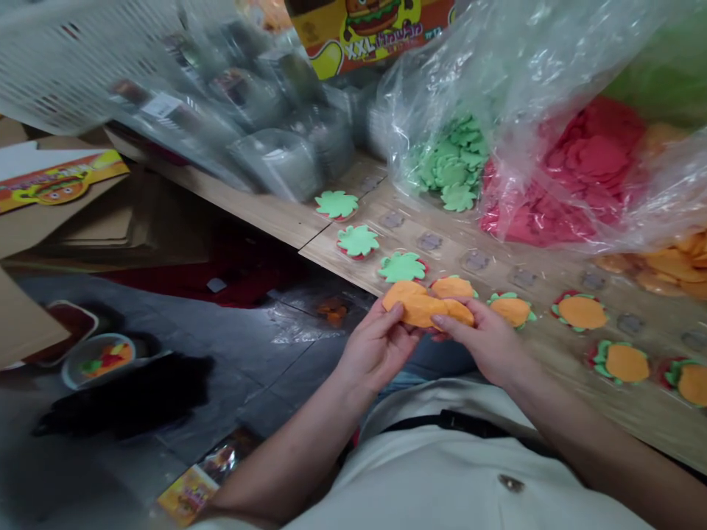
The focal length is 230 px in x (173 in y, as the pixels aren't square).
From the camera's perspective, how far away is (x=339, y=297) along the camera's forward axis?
3.297 feet

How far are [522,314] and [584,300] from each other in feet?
0.331

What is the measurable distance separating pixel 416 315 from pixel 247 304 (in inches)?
39.83

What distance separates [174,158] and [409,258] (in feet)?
1.769

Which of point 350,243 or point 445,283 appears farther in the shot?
point 350,243

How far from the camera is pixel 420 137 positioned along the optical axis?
1.160ft

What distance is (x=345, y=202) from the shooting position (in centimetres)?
39.1

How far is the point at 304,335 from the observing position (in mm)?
1083

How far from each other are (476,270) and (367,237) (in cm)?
19.3

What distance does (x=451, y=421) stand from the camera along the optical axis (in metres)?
0.263

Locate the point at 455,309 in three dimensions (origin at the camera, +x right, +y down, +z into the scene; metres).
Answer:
(0.121, 0.070, 0.258)

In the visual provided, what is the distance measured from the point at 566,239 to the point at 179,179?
709 mm

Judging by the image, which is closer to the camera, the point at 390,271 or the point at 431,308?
the point at 431,308

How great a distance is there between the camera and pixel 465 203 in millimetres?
391

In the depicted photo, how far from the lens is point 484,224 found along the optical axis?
0.356 meters

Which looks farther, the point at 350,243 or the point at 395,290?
the point at 350,243

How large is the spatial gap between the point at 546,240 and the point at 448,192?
0.193 m

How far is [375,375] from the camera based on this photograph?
237 mm

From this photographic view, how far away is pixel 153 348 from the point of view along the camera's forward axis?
1.211m

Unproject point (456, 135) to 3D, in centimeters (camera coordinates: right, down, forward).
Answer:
(17.7, -29.5, 36.9)

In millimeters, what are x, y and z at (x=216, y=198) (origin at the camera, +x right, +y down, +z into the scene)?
(-245, -162, 469)
